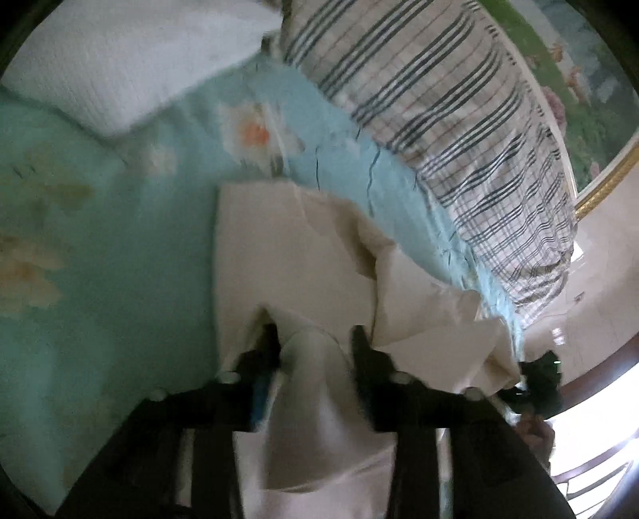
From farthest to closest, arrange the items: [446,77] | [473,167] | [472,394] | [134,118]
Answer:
1. [473,167]
2. [446,77]
3. [134,118]
4. [472,394]

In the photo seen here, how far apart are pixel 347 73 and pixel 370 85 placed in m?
0.042

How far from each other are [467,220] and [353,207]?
1.236ft

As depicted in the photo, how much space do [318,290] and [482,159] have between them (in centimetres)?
42.5

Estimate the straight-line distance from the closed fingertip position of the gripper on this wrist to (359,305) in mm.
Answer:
82

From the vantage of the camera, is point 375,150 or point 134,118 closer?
point 134,118

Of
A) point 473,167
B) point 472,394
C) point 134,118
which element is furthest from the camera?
point 473,167

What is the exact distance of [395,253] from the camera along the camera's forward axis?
0.229 m

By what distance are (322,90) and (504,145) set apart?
353 mm

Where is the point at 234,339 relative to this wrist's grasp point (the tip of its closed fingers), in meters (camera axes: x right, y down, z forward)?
(-0.048, 0.008, 0.009)

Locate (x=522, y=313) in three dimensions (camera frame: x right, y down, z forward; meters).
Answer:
(0.786, 0.172, 0.684)

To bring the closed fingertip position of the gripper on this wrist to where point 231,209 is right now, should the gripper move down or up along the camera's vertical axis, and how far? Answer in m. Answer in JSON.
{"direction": "up", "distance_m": 0.078}

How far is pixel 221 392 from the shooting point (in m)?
0.068

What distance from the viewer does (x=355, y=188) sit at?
0.312m

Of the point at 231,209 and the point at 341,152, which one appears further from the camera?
the point at 341,152

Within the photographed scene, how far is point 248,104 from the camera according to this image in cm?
23.7

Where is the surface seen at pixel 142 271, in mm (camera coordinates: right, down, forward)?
(-102, 2, 121)

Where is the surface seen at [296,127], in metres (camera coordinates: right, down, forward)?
(-0.023, -0.177, 0.275)

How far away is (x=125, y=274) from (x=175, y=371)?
0.206 ft

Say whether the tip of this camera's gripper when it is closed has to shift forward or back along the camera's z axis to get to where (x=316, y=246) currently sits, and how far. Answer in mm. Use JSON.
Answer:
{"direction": "forward", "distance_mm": 69}

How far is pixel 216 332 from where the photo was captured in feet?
0.457

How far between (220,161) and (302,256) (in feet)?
0.369

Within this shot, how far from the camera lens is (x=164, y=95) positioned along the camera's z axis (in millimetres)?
158

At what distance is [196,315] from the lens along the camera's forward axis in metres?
0.135

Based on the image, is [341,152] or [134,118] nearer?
[134,118]

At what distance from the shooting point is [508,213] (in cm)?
43.4

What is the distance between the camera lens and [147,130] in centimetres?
15.1
